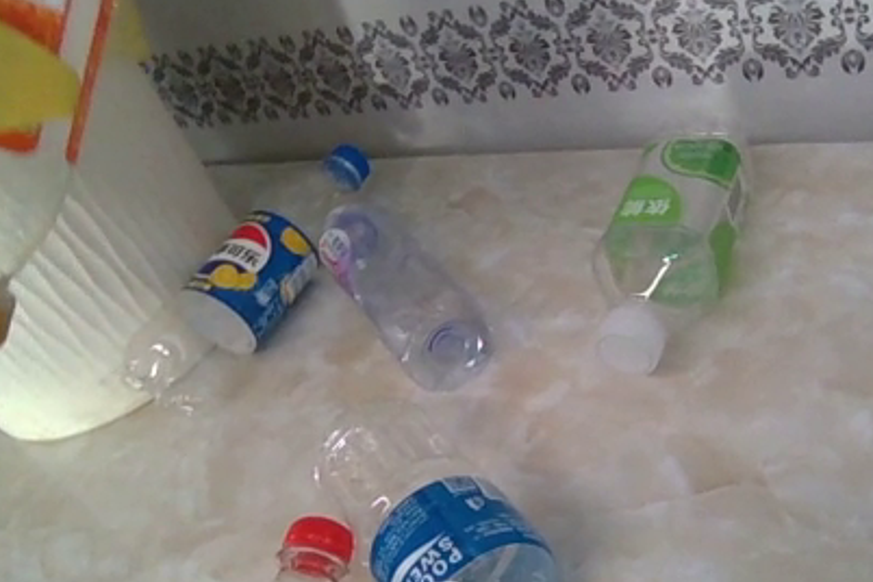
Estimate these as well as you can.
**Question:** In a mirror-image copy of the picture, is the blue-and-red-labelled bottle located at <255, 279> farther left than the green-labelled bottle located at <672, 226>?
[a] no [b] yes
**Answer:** a

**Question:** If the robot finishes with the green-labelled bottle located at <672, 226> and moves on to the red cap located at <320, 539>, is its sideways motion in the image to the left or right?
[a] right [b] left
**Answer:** b

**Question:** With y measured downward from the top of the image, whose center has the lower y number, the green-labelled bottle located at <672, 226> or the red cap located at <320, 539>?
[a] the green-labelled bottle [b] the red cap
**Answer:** a

